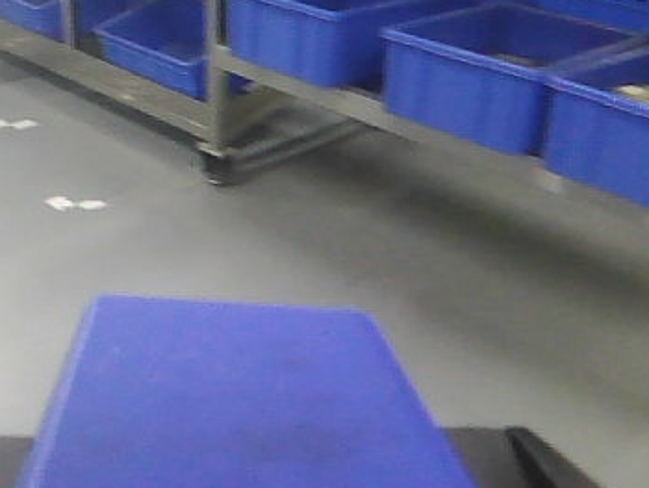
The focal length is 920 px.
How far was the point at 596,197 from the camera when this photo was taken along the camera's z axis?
166.1 cm

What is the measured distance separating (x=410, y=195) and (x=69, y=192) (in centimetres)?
89.5

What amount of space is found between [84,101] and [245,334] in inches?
112.78

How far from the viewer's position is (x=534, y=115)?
1707 millimetres

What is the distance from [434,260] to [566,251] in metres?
0.33

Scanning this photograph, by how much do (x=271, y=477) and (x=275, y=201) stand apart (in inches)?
89.64

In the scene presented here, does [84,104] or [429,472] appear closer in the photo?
[429,472]

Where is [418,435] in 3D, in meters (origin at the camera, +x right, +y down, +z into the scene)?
(0.010, 0.020, 0.096)

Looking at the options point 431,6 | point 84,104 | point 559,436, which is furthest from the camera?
point 84,104

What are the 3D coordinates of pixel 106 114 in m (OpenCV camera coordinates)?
(-0.675, -0.405, 2.763)

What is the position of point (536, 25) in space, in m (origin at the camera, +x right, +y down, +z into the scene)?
(0.466, -0.487, 2.081)

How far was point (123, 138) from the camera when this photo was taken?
2.61 meters

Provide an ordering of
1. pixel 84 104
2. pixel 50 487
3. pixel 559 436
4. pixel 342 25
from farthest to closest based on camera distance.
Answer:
pixel 84 104 → pixel 342 25 → pixel 559 436 → pixel 50 487

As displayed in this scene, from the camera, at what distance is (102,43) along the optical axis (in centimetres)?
259.0

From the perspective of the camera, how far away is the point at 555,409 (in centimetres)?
174.1

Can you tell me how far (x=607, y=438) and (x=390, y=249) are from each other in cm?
69.5

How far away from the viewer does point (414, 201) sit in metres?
2.42

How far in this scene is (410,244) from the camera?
221.8cm

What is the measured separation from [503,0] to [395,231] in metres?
0.59

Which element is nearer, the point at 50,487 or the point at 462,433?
the point at 50,487

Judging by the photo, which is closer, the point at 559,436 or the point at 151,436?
the point at 151,436

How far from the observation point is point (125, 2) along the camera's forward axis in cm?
295.7

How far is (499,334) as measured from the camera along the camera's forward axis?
6.312 feet
